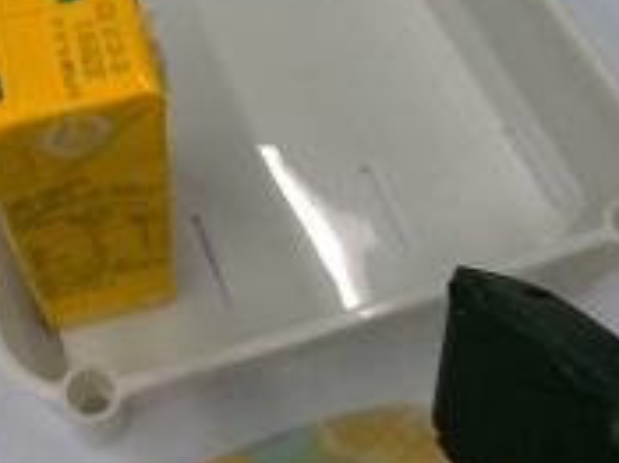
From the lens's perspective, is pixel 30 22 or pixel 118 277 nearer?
pixel 30 22

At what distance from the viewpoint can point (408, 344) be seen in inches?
10.15

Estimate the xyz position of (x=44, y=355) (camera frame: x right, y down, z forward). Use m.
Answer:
(-0.079, 0.037, 0.220)

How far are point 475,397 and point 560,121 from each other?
217mm

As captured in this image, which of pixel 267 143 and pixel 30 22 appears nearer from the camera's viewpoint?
pixel 30 22

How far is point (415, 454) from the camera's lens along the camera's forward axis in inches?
6.98

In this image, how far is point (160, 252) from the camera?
21.2cm

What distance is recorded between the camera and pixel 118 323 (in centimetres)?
24.1

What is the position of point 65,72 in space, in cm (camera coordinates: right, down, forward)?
(-4.9, -3.2, 15.0)

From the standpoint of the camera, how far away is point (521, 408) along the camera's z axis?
0.089 m

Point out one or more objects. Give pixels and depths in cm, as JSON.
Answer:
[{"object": "yellow drink carton", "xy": [58, 100], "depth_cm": 14.7}, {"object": "white tray", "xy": [514, 100], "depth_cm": 31.0}]

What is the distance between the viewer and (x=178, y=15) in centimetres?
30.6

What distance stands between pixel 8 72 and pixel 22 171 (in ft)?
0.070

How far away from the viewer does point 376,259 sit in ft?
0.886

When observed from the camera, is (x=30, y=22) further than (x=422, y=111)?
No

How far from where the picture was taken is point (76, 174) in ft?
0.545

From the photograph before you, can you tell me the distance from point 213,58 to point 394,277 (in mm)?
109
